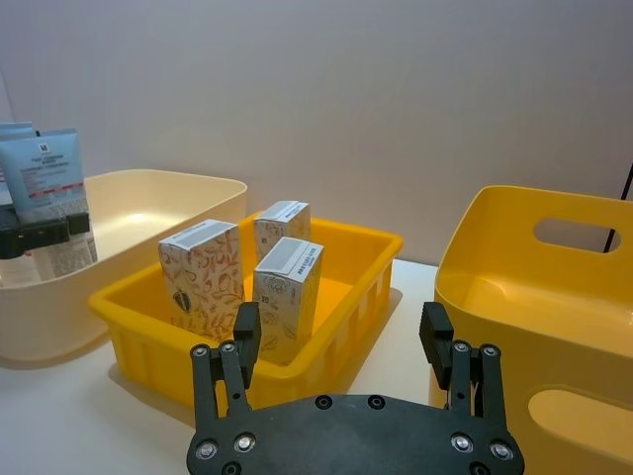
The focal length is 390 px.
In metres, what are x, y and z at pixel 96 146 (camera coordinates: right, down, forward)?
(-0.390, -0.159, 0.678)

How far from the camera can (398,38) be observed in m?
0.432

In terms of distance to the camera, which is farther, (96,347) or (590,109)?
(590,109)

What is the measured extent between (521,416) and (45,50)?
0.817 metres

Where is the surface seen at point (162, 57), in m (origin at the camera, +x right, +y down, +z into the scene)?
(-0.225, -0.260, 0.558)

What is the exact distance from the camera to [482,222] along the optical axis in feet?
1.433

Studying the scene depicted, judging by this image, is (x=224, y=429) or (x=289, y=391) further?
(x=289, y=391)

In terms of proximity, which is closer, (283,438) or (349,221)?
(283,438)

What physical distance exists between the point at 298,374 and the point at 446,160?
0.335m

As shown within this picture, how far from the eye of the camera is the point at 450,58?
42.0cm

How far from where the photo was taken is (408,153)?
0.474 meters

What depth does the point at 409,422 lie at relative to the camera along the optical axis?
0.111m

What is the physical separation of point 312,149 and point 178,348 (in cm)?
34.5

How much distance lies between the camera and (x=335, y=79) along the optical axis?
47.5cm

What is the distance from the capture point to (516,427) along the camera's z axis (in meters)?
0.214

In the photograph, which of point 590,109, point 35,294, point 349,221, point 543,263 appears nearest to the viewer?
point 35,294

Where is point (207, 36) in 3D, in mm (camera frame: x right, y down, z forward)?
(-149, -271, 519)

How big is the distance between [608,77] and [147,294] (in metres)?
0.478

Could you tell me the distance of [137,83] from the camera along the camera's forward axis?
592mm

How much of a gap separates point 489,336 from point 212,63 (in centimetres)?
49.7

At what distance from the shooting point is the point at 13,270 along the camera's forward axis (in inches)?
16.16

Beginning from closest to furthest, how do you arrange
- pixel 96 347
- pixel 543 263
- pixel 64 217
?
pixel 96 347 → pixel 64 217 → pixel 543 263

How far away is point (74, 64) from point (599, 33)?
0.719 meters
